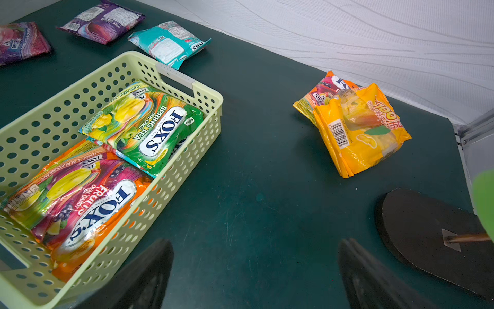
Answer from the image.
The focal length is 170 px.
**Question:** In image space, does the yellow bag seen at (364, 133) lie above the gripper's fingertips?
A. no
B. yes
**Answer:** B

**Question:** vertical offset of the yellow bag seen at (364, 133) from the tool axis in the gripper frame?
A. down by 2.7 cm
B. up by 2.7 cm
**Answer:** A

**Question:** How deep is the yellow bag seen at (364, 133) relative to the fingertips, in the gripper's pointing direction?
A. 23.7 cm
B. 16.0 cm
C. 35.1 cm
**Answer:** A

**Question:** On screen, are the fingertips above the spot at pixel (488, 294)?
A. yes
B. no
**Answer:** A

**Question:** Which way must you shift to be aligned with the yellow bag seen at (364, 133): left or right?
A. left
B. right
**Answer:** B

